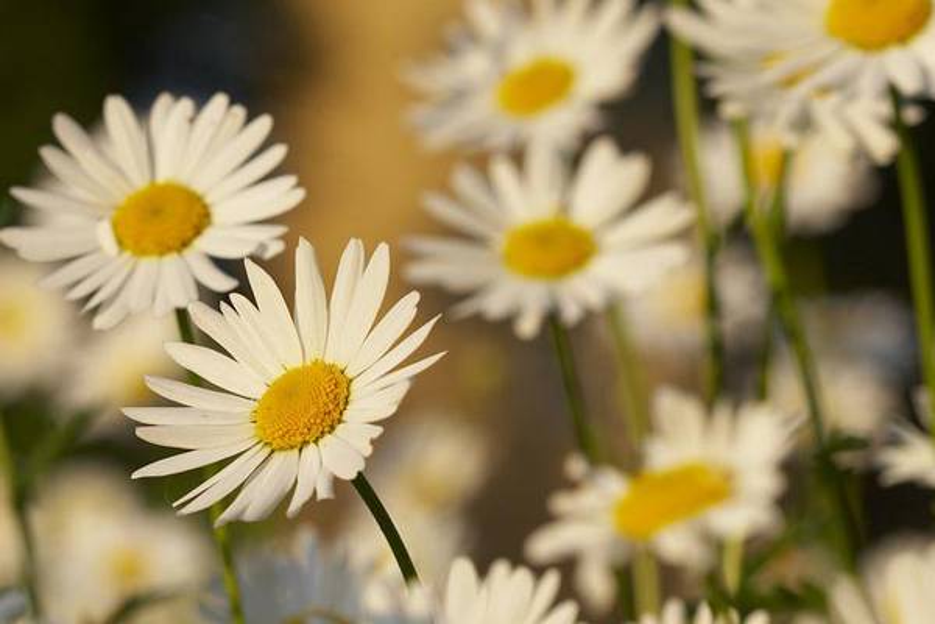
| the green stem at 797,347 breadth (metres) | 0.003 |
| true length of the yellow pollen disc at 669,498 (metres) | 0.019 |
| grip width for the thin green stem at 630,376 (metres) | 0.004 |
